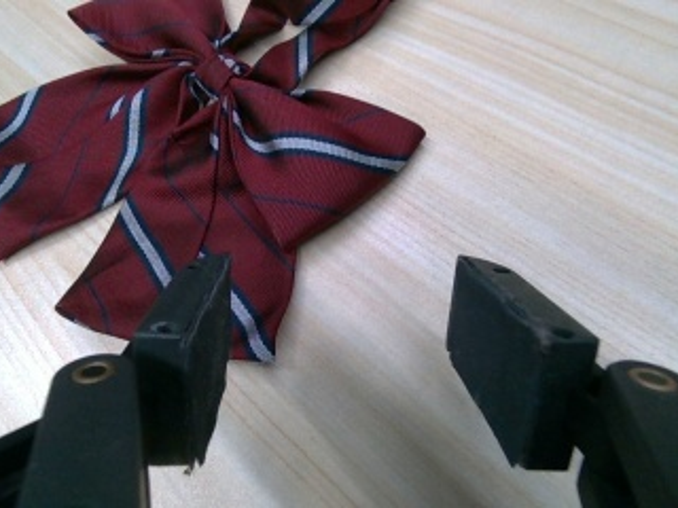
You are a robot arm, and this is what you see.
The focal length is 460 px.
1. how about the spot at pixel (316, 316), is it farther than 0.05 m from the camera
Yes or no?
yes
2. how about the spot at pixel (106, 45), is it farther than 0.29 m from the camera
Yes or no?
no
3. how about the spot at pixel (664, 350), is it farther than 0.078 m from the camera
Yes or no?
yes
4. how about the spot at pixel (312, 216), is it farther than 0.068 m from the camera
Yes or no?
yes
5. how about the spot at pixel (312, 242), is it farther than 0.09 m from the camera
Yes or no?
yes
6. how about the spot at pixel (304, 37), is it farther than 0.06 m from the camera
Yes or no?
yes
